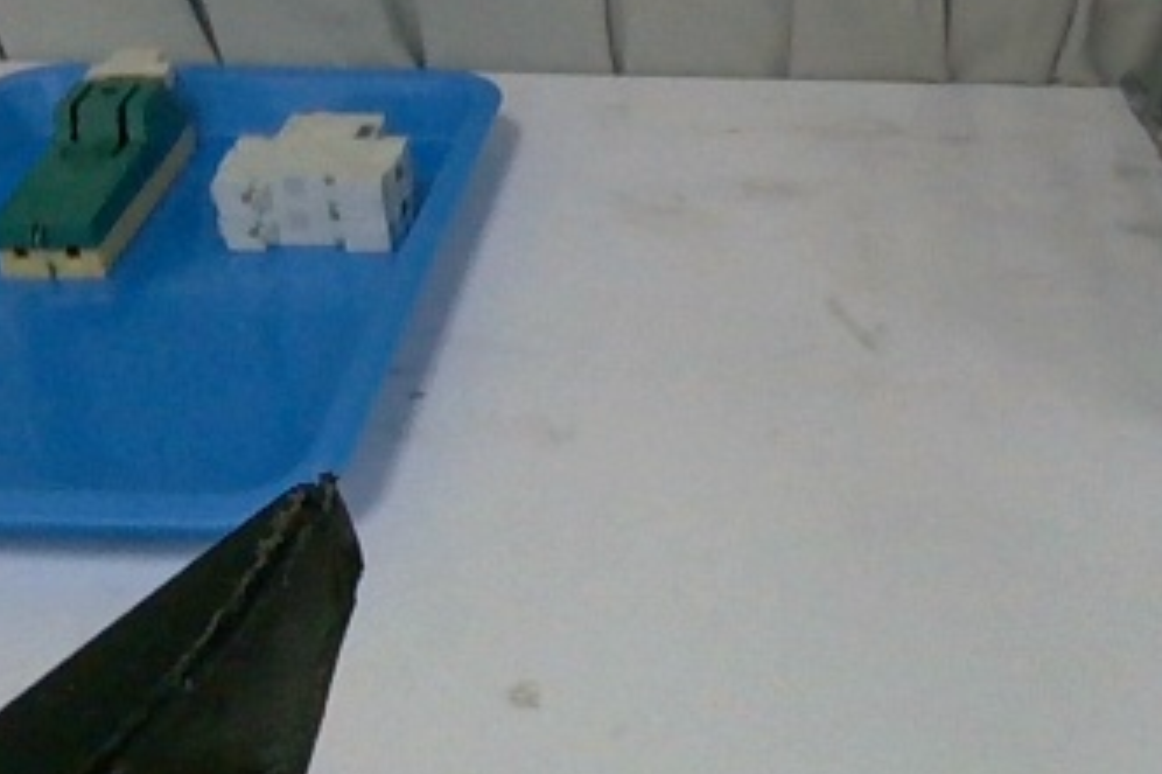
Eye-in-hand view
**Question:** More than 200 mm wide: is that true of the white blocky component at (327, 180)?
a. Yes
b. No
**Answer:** b

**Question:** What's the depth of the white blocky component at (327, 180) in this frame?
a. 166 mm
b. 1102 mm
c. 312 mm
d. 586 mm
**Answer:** d

